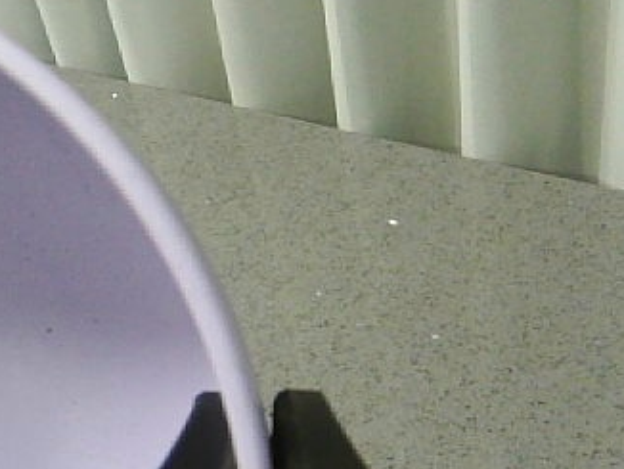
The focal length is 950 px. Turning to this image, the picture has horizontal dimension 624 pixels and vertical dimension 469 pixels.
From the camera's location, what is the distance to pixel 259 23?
894mm

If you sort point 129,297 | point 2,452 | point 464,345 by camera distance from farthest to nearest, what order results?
point 464,345 → point 2,452 → point 129,297

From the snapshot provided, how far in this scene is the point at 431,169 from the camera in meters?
0.81

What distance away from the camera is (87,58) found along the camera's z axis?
42.47 inches

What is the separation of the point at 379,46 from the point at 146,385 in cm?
71.1

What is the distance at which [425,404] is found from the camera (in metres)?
0.60

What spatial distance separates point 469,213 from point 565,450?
24.1 centimetres

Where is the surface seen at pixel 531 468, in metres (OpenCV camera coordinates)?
(0.125, 0.134, 0.555)

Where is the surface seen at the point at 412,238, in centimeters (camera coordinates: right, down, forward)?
(7.7, 0.3, 74.0)

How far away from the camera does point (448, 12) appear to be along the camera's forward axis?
31.32 inches

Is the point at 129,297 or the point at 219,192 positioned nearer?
the point at 129,297

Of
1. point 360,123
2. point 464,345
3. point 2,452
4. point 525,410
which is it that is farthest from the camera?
point 360,123

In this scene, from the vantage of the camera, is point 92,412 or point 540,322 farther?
point 540,322

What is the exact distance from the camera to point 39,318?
6.42 inches

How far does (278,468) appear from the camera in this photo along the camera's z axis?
10.1cm

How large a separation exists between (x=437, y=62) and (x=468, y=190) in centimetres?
12.8

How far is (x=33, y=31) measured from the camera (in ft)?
3.75

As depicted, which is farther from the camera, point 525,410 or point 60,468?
point 525,410

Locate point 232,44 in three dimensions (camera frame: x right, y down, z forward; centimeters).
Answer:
(-7.6, -18.1, 90.6)

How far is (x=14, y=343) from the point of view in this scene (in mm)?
166

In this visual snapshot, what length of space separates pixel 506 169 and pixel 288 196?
0.597 feet

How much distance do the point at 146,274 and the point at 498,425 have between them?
47.6 cm
